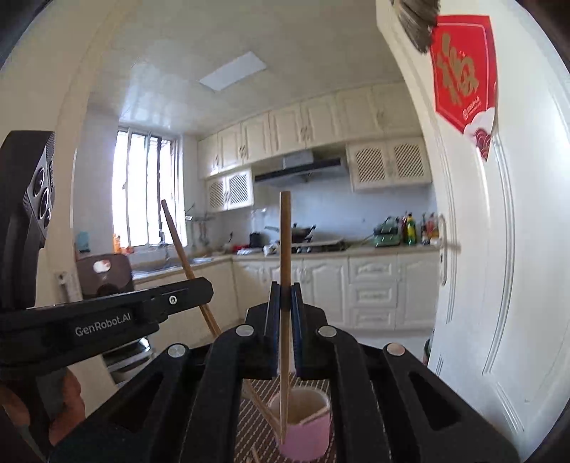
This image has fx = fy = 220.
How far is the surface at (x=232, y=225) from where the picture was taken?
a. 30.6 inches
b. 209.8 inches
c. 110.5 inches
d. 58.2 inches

c. 110.5 inches

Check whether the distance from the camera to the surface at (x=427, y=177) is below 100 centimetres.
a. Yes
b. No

b. No

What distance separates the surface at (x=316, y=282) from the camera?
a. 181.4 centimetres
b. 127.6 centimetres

a. 181.4 centimetres

